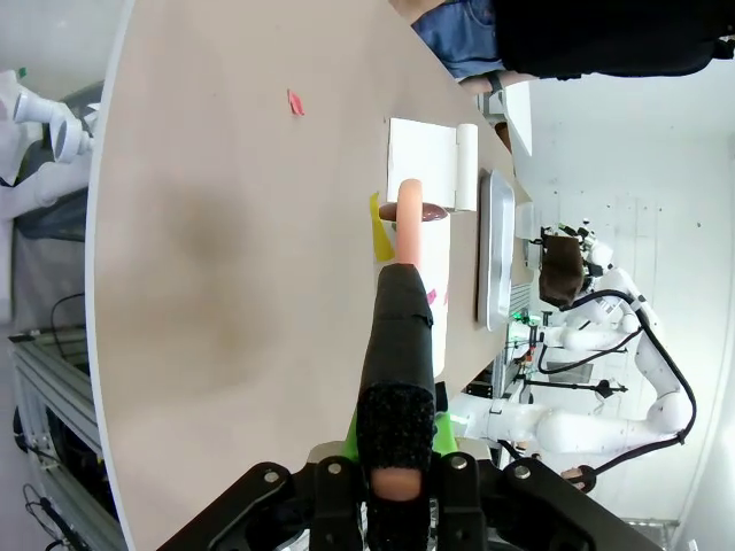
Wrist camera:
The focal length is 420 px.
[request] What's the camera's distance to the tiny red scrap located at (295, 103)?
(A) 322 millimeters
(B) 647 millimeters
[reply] A
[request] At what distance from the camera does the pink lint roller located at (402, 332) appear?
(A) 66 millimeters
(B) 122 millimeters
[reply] B
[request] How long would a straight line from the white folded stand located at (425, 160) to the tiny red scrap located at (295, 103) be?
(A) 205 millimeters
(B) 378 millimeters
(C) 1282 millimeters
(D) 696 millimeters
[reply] A
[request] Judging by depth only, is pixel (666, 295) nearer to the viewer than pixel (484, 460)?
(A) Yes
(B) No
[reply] B
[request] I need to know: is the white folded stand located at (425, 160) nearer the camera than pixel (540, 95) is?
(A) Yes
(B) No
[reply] A
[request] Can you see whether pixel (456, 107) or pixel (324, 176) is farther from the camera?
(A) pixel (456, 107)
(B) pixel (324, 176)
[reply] A
